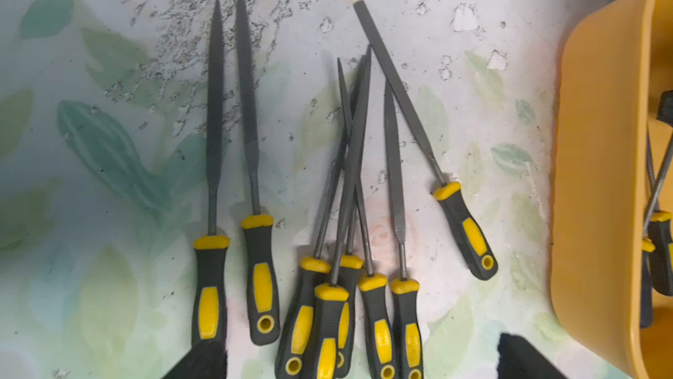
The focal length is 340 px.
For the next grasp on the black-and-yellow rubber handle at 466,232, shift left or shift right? Should be right.
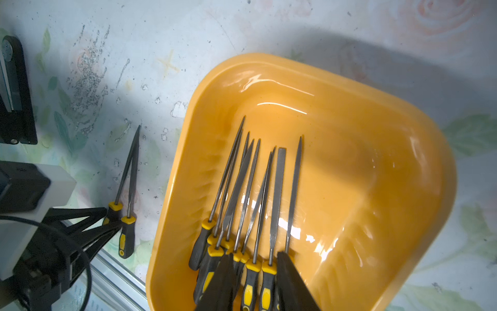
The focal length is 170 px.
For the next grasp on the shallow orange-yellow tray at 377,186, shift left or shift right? Should be right.
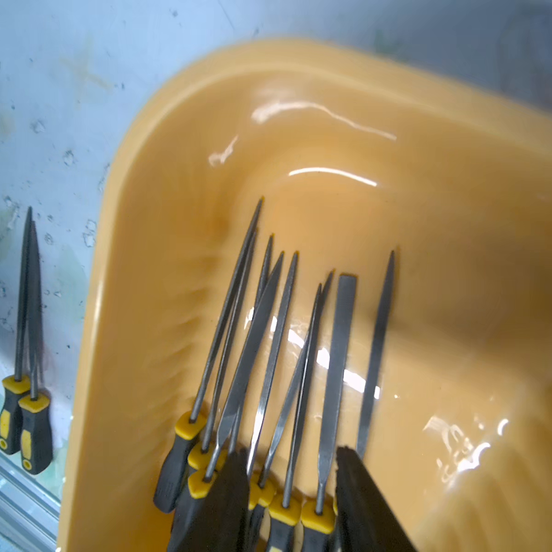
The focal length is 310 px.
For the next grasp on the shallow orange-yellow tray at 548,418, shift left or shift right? Should be right.
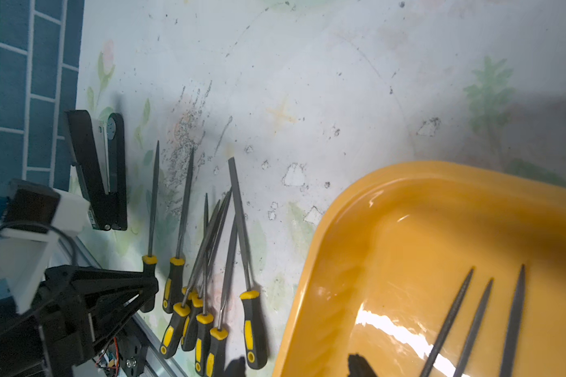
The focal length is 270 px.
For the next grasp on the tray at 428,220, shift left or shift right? Should be right.
